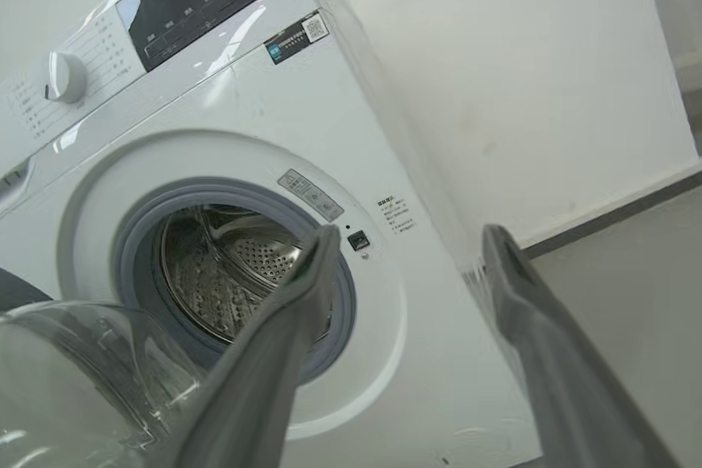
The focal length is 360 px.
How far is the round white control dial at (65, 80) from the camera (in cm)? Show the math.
Actual span ≈ 5.5 cm
Endpoints: (63, 102), (69, 54)
Span in pixels = sqrt((69 - 63)^2 + (102 - 54)^2) = 48 px
Distance from the camera = focal length * actual span / span in pixels = 360 * 5.5 / 48 = 41.2 cm
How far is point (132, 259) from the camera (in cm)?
50.2
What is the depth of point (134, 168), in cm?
44.9
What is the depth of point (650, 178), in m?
0.995
